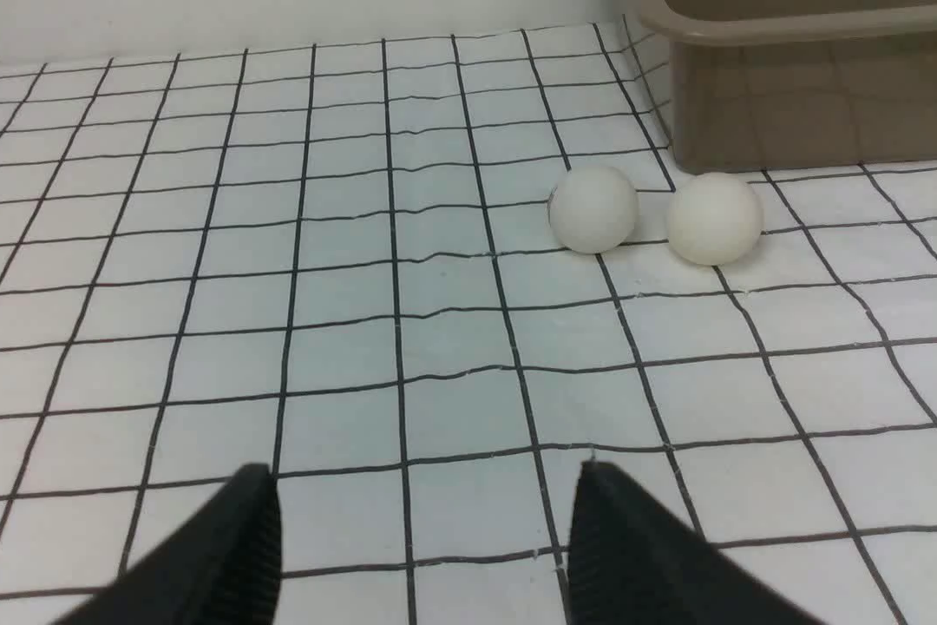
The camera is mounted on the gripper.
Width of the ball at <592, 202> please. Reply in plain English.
About 38 millimetres across.
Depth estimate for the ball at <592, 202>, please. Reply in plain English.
Around 341 millimetres.
